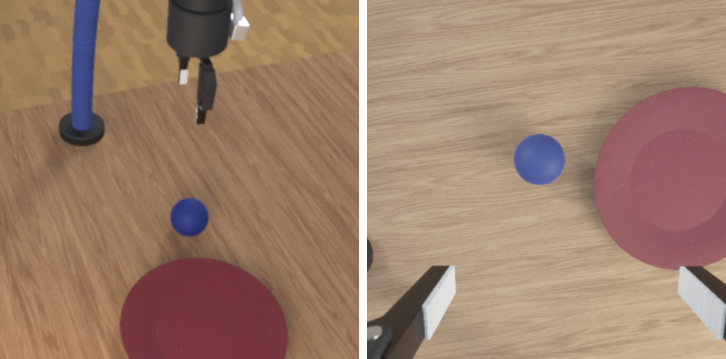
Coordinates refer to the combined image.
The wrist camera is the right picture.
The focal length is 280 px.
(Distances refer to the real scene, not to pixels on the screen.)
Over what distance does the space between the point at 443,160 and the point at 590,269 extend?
270mm

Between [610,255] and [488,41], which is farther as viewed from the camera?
[610,255]

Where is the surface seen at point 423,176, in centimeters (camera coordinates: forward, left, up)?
(39.1, 17.5, 0.4)

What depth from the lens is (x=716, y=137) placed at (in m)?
0.39

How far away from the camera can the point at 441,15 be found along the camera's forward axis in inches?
14.33

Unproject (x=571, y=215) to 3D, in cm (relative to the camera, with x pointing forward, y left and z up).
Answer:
(40.6, -3.6, -5.3)

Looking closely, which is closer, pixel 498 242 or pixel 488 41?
pixel 488 41

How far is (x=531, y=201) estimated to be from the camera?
15.78 inches

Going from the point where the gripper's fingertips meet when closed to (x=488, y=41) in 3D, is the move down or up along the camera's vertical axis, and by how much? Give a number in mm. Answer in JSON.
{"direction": "up", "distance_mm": 222}

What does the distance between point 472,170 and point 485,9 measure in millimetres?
215

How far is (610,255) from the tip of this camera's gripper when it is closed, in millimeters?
333

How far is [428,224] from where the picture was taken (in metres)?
0.40

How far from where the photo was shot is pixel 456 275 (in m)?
0.41

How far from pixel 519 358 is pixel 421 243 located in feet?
0.78

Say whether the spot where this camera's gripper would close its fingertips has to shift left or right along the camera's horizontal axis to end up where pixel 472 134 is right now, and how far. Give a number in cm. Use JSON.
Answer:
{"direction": "left", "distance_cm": 11.1}

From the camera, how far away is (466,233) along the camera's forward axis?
1.325 ft

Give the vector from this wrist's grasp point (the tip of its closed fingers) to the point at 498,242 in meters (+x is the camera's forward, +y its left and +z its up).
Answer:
(0.303, 0.079, -0.056)

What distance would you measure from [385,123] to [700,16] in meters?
0.45

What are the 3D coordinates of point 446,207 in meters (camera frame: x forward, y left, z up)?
(0.398, 0.144, -0.040)

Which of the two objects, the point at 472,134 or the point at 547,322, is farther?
the point at 547,322

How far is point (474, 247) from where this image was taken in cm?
40.7

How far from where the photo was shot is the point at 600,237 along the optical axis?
411 millimetres

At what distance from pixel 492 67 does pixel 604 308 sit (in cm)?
38.9

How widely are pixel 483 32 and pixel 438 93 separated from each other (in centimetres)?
10.1

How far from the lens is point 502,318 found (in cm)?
42.3
